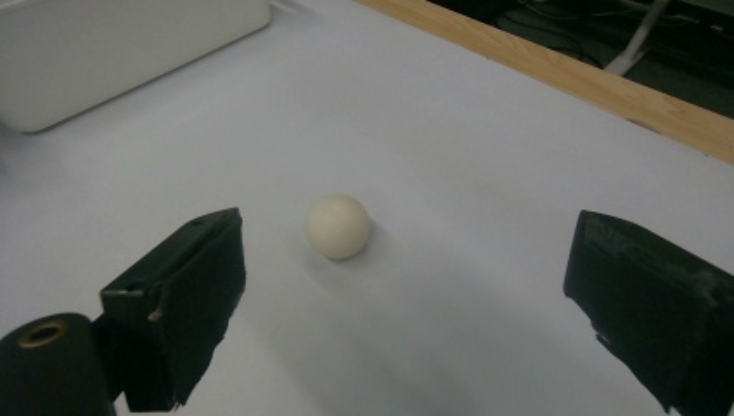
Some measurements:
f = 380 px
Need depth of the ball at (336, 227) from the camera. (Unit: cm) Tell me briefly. From where the picture was taken, the ball at (336, 227) is about 21.9 cm away.
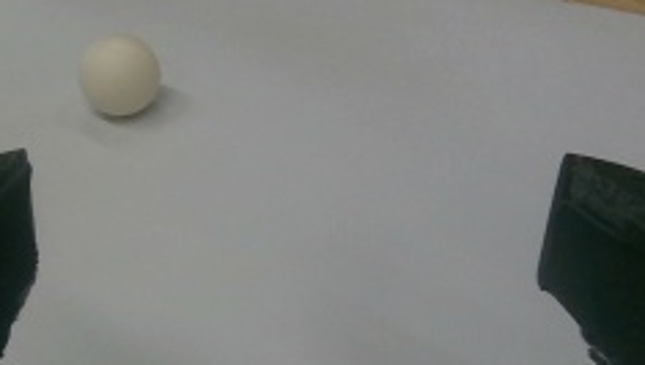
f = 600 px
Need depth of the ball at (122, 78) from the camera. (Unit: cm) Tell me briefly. From where the picture was taken, the ball at (122, 78) is about 26.8 cm away.
